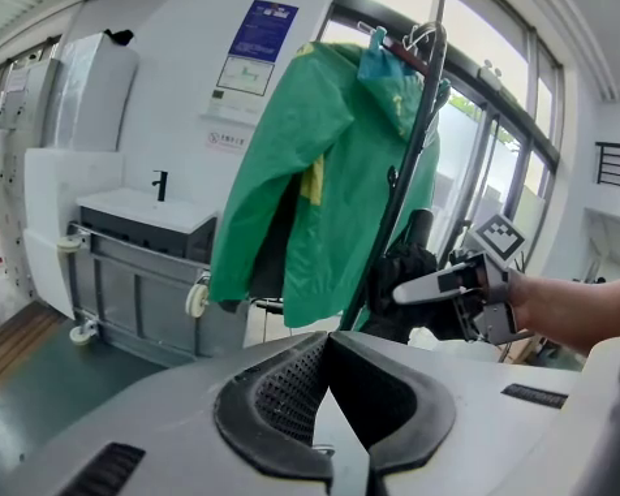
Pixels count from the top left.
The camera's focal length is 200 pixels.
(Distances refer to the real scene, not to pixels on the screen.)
Input: What's the straight distance from pixel 231,205 over to pixel 146,294? Tell me briefly.
Output: About 87.5 cm.
Input: Is pixel 446,404 more than 8 cm from where the picture was taken? Answer yes or no.
Output: No.
Input: What's the distance to pixel 472,112 from the camera position? Tell me briefly.
Output: The camera is 129.2 cm from pixel 472,112.
Input: How far off is pixel 248,202 from whoever took this picture? Tell me briefly.
Output: Looks like 31.0 cm.
Input: Next: pixel 231,205 or pixel 186,346, which is closer to the camera? Tell me briefly.
Output: The nearer one is pixel 231,205.
Input: Looking at this photo, what's the depth of pixel 146,294? Tell me briefly.
Output: Roughly 81.1 cm from the viewpoint.
Input: Give me the depth of pixel 335,73. Tell me briefly.
Output: The camera is 29.8 cm from pixel 335,73.
Input: how far is it pixel 446,404 to pixel 186,346
Tell me briefly.
Output: They're about 118.0 cm apart.
